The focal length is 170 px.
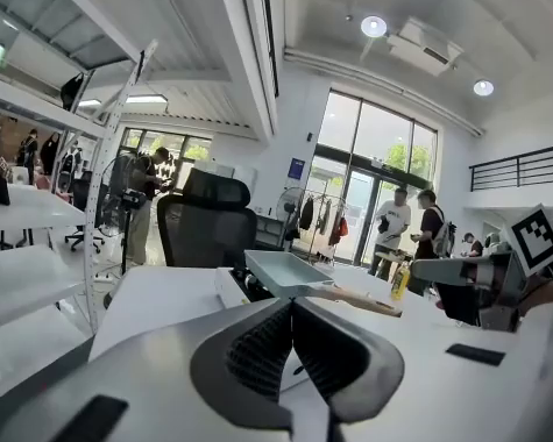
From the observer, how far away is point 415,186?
3.580 meters

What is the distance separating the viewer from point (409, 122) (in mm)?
3482

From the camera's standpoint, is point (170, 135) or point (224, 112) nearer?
point (224, 112)

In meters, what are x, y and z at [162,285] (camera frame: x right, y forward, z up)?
(-0.304, 0.421, -0.173)

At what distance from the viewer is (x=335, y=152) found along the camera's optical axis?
375.8 cm

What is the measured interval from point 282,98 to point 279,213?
2701 millimetres

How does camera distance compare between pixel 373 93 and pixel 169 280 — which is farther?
pixel 373 93

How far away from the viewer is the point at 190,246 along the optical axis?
0.703m

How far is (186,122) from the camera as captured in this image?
3.694m

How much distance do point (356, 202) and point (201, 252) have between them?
12.679ft

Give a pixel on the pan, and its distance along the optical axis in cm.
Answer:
(286, 271), 49.7 cm

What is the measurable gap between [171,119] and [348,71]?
14.436ft

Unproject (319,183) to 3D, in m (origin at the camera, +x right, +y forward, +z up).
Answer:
(0.975, 3.852, 0.865)

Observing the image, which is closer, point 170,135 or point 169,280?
point 169,280

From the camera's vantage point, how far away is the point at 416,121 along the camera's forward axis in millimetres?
3397

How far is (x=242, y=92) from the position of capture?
1933 mm

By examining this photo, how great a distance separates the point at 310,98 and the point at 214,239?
4.158 m

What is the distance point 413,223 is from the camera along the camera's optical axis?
3.584m
